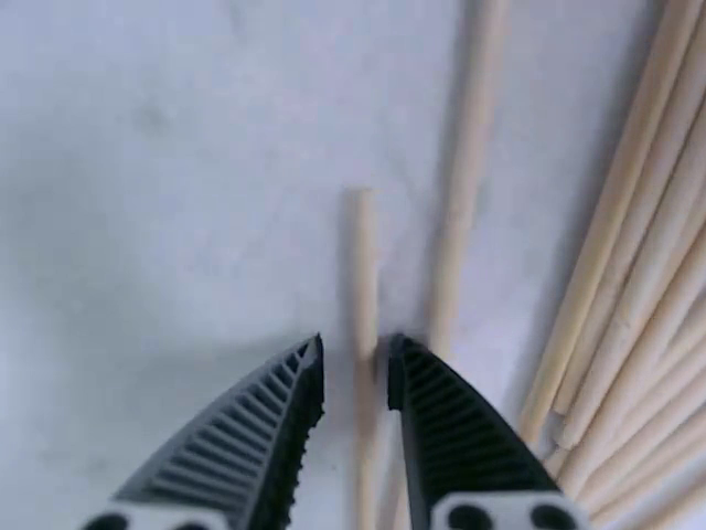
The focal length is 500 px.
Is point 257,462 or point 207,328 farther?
point 207,328

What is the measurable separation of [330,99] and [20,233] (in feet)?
0.263

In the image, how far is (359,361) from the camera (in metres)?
0.128

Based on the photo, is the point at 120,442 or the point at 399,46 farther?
the point at 120,442

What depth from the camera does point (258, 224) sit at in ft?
0.383

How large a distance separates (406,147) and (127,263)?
7.2 cm

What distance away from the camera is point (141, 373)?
5.20 inches

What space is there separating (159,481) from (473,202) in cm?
8.3

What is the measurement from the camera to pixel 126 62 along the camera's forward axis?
10.5 centimetres

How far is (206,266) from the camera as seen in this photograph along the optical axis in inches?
4.75

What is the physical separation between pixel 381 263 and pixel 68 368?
0.286 ft

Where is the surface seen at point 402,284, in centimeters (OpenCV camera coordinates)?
(1.2, 0.4, 12.1)

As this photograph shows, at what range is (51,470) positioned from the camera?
0.143 m

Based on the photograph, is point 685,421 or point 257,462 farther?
point 685,421

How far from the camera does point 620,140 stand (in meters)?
0.107

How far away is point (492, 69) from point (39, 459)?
15.7 cm

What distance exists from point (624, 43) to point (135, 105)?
103 millimetres

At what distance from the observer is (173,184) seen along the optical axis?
4.48 inches

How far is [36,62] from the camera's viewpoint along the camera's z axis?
10.5 cm

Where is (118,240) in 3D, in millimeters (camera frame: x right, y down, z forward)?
(-56, -6, 119)

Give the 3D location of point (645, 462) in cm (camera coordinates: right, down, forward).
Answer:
(7.7, 5.1, 13.2)
